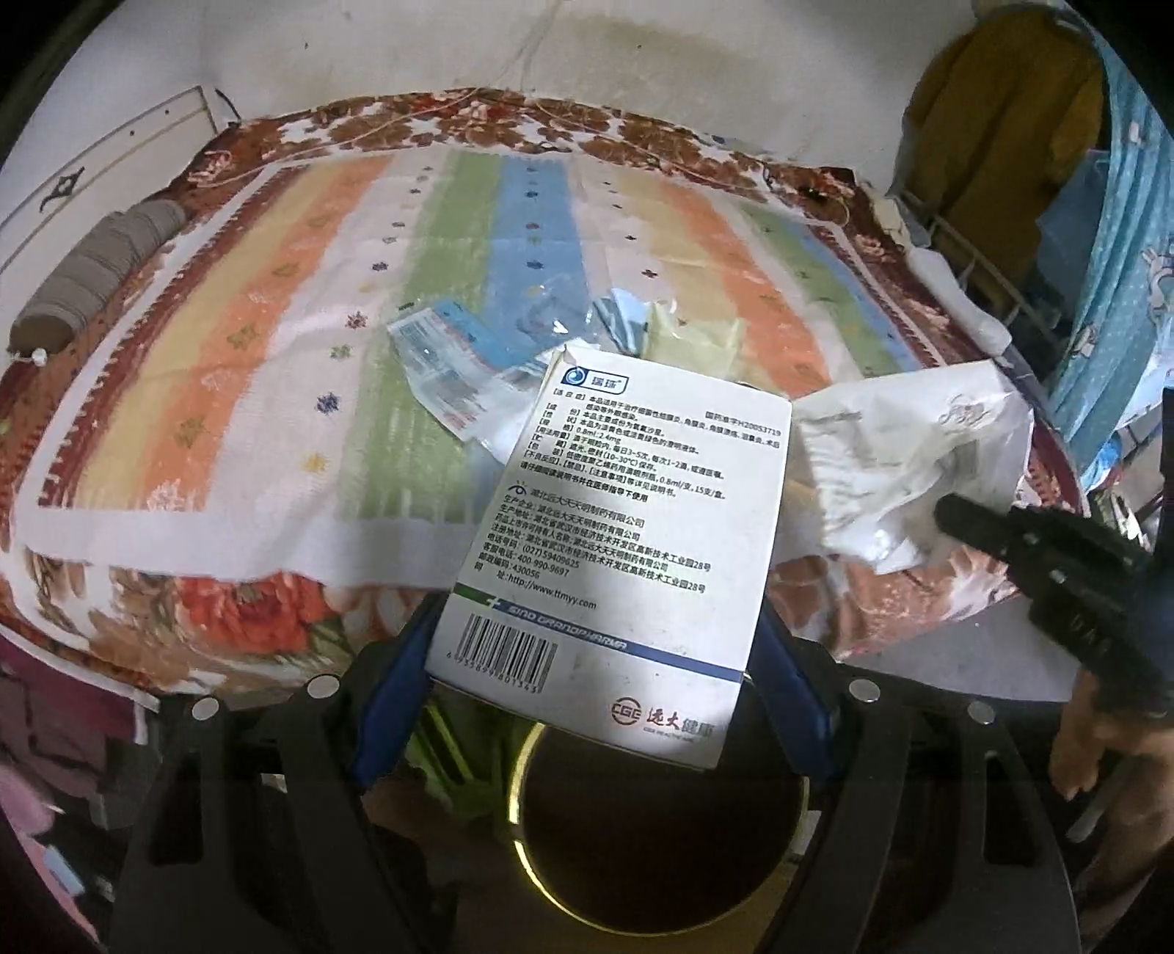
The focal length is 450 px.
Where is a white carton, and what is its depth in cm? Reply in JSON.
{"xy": [605, 601], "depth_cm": 9.8}
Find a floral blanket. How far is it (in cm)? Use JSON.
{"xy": [234, 498], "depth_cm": 25.9}
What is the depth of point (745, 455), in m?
0.111
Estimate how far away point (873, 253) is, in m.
0.910
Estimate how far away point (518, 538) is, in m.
0.106
